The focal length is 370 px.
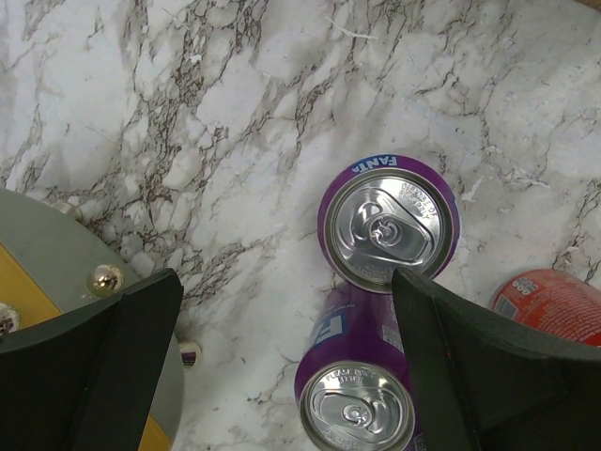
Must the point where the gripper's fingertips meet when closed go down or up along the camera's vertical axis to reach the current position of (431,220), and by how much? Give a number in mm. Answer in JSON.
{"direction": "up", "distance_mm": 23}

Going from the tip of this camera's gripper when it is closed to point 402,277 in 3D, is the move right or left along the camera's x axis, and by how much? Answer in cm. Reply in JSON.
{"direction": "right", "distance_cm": 4.3}

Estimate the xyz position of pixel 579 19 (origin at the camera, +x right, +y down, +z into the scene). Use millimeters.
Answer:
(172, -131, 227)

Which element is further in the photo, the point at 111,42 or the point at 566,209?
the point at 111,42

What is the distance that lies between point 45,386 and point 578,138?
0.298 metres

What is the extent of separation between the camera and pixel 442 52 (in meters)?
0.244

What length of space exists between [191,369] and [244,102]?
0.227 meters

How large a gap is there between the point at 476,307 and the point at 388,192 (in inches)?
2.68

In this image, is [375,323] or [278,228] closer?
[375,323]

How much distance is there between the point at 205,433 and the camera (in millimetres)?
326

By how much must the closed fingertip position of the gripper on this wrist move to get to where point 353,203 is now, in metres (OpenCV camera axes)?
(0.028, -0.030, 0.009)

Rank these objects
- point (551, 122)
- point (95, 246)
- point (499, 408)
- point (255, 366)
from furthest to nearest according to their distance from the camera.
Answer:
point (255, 366), point (95, 246), point (551, 122), point (499, 408)

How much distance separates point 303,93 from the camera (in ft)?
0.871

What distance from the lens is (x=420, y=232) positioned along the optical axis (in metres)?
0.153

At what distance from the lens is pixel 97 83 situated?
11.58 inches

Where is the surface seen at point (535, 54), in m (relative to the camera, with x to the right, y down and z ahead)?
(0.149, -0.113, 0.234)

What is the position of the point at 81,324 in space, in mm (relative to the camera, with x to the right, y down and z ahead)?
(-55, 23, 89)

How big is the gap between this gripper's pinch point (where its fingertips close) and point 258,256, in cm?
14.5

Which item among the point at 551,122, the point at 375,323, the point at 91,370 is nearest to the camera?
the point at 91,370

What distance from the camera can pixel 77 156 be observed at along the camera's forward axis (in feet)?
1.009

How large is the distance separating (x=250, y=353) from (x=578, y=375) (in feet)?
0.930

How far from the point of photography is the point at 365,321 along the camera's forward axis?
0.196 meters

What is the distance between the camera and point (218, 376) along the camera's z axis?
0.315 m

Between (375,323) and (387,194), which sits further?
(375,323)

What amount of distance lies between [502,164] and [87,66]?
325 mm

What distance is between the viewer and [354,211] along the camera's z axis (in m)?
0.158

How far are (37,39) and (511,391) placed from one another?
39.2 cm
